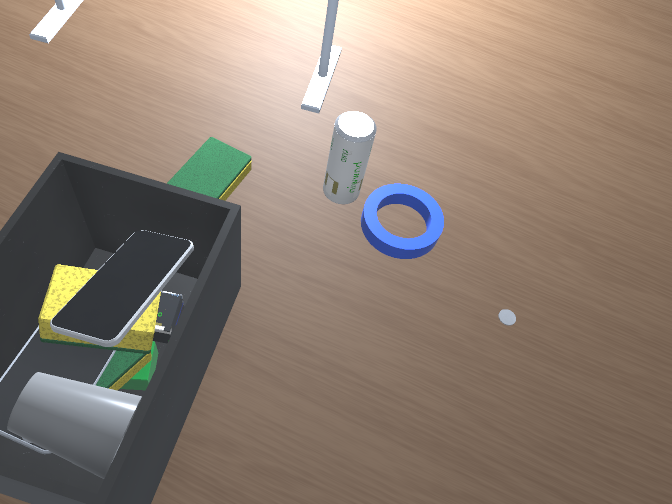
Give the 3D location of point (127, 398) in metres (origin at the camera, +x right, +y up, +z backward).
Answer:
(-0.177, -0.124, -0.490)

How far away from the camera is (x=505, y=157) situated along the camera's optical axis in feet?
3.025

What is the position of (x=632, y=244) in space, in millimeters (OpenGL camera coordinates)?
(429, 11, -860)

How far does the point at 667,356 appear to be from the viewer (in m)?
0.765

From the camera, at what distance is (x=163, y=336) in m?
0.660

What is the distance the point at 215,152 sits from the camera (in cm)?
81.2

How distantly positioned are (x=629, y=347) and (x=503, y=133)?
1.250 feet

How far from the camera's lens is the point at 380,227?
785 millimetres

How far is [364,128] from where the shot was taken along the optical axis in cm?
72.7

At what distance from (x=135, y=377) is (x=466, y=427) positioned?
1.230 ft

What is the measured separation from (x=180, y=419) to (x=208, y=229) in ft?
0.666

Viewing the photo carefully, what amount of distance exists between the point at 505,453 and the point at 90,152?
0.671 m

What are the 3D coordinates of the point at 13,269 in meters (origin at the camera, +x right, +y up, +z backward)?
(-0.318, -0.017, -0.564)

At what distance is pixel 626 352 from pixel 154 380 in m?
0.592

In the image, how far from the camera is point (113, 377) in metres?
0.580

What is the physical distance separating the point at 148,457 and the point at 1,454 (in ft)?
0.620

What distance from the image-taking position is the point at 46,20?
3.071ft

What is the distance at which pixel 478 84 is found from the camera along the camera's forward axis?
1009 mm
